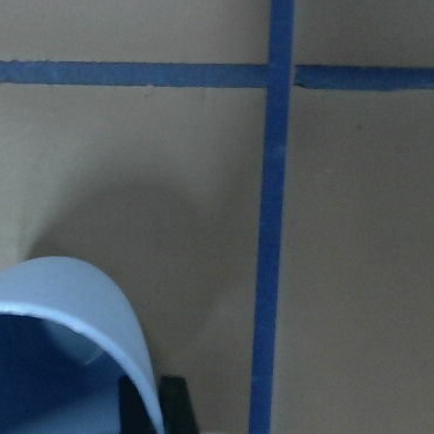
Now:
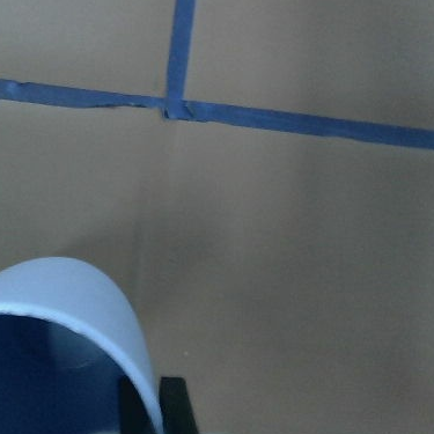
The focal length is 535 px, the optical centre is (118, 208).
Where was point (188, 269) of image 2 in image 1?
out of view
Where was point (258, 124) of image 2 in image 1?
out of view
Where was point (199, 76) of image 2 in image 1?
out of view
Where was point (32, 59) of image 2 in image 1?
out of view
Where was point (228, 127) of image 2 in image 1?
out of view
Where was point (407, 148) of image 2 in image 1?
out of view
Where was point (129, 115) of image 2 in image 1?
out of view
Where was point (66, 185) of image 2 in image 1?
out of view
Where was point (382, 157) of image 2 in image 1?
out of view
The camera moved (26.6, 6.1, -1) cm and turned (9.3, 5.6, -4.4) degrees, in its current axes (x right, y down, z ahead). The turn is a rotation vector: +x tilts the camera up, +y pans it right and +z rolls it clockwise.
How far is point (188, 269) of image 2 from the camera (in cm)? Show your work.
In image 1: out of view, so can't triangulate
Estimated depth ≈ 26.0 cm
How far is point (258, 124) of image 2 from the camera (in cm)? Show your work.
In image 1: out of view, so can't triangulate
Estimated depth ≈ 26.5 cm
